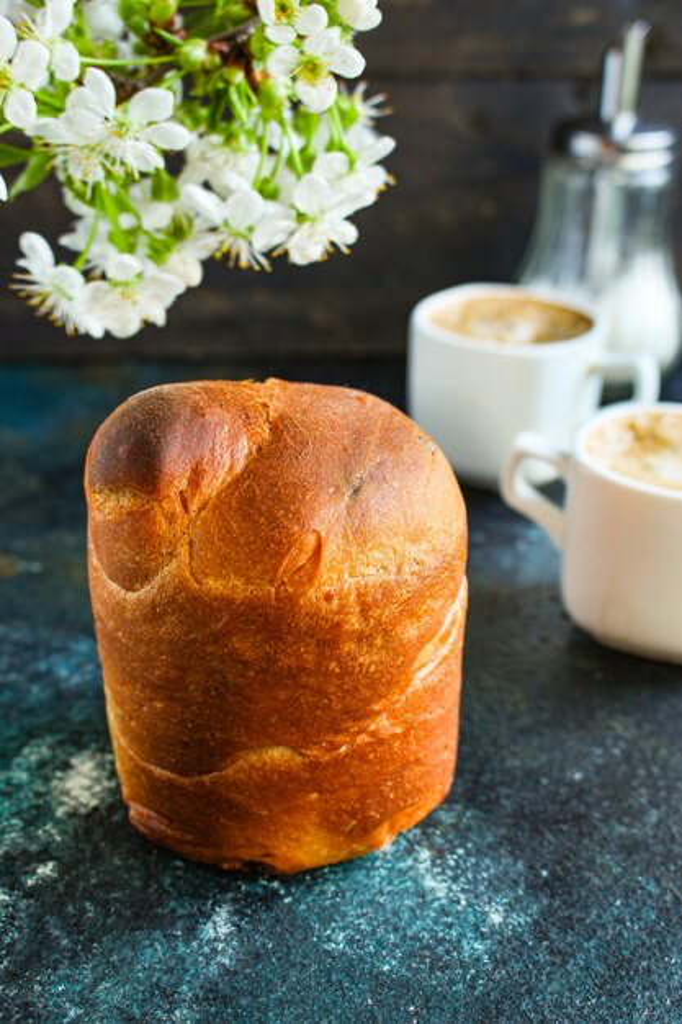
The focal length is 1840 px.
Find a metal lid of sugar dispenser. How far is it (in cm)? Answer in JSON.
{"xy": [619, 115], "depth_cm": 68.8}
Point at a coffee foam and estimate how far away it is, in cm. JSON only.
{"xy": [511, 319], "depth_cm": 63.8}
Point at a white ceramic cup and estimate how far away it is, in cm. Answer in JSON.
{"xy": [509, 383], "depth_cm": 61.0}
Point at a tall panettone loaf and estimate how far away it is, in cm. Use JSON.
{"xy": [277, 617], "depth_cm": 42.0}
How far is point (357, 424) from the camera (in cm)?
43.4
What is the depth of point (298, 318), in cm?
76.5
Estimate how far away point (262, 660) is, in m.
0.42
